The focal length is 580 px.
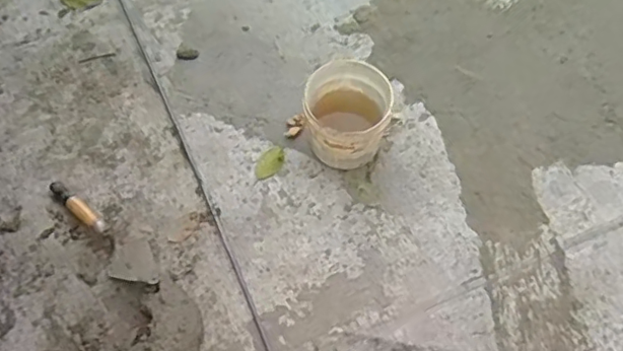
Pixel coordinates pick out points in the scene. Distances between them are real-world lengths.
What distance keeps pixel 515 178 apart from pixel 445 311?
413mm

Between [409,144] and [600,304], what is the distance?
57.8cm

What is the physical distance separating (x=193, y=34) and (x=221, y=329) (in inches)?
34.61

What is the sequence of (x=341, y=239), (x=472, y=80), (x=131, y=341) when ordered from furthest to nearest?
(x=472, y=80), (x=341, y=239), (x=131, y=341)

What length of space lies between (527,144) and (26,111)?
132.8cm

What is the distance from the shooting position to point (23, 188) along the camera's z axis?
1.408 m

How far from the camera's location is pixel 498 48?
1.700 meters

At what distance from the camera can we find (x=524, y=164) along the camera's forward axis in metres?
1.480

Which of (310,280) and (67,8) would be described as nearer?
(310,280)

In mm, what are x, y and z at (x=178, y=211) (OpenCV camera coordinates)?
(-320, 86, 1384)

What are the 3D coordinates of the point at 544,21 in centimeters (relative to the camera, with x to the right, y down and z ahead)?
(69.8, -46.1, 173.1)

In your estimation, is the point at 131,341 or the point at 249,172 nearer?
the point at 131,341

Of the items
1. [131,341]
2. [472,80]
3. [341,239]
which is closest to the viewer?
[131,341]

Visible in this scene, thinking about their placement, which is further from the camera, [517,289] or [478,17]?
[478,17]

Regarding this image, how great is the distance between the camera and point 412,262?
1.332 m

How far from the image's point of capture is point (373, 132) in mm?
1325

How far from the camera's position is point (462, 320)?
1260mm

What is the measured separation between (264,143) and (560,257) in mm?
767

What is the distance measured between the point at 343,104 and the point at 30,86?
0.860 meters

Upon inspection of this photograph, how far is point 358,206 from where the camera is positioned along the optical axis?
4.572 feet

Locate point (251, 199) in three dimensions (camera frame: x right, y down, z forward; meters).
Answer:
(-0.147, 0.058, 1.405)

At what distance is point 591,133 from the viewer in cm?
153.2

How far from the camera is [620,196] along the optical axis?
144.5 centimetres
